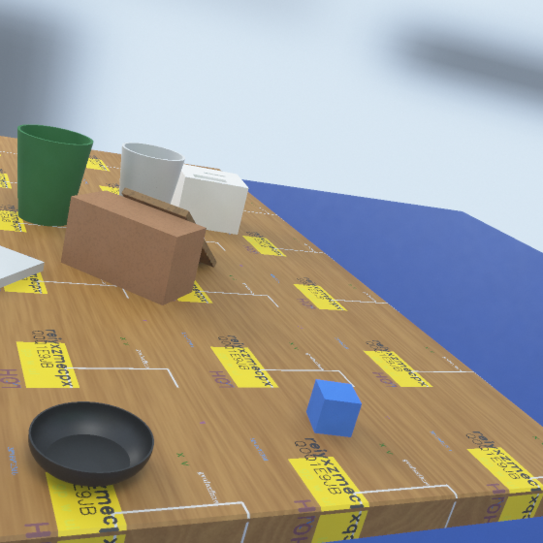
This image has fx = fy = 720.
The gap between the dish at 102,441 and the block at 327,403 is 138 millimetres.
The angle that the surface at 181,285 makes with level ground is 90 deg.
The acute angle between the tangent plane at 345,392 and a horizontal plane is 0 deg.
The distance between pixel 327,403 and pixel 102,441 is 167 millimetres.
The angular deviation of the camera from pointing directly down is 72 deg.
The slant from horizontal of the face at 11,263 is 0 deg.
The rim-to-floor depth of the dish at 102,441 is 17 millimetres.
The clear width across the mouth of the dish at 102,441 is 73 millimetres.
